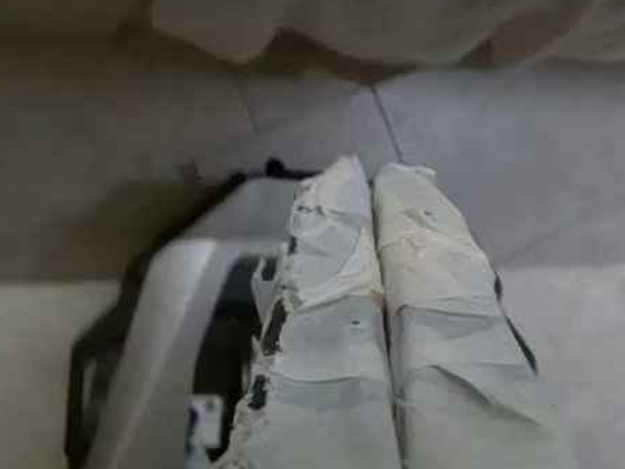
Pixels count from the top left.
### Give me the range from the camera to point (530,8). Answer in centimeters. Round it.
89 cm

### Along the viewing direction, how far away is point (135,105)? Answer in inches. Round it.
46 in

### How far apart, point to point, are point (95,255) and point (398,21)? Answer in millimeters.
556 mm

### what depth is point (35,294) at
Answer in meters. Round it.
1.18 m

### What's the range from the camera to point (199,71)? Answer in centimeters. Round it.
119 cm

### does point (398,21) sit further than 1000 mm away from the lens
no

